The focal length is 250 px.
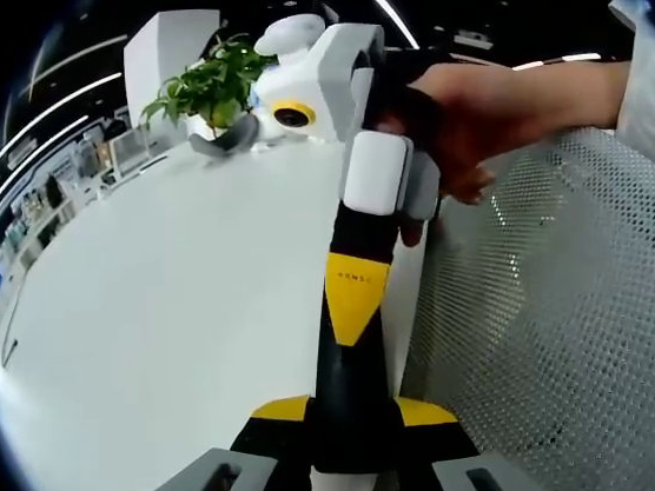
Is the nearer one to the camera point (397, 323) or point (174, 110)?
point (397, 323)

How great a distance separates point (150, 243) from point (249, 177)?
0.20 metres

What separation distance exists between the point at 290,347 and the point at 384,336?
0.06 meters

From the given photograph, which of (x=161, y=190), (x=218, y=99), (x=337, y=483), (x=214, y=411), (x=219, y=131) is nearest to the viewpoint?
(x=337, y=483)

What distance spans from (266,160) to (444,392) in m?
0.47

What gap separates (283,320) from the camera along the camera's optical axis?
6.58 inches

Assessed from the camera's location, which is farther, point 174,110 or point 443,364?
point 174,110

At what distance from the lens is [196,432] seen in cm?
10.3

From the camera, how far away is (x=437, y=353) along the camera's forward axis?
0.14 m

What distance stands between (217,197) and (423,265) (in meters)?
0.31

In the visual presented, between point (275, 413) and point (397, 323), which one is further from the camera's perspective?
point (397, 323)

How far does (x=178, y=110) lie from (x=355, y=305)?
66.0cm

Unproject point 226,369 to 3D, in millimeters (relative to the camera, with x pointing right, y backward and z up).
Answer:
(-68, -139, -78)

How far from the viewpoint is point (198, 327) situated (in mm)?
167

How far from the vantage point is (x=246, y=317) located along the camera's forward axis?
0.565 feet

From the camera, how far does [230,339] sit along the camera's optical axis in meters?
0.16

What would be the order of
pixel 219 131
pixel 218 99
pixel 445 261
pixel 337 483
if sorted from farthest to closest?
pixel 219 131, pixel 218 99, pixel 445 261, pixel 337 483

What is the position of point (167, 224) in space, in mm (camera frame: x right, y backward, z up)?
(-234, -311, 37)

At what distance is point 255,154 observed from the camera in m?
0.51

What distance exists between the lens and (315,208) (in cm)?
28.6

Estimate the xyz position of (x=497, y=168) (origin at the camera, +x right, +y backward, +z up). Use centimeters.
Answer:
(14.2, -17.1, 7.1)

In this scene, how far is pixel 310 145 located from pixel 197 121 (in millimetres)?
329

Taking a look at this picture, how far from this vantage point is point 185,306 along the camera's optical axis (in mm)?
185
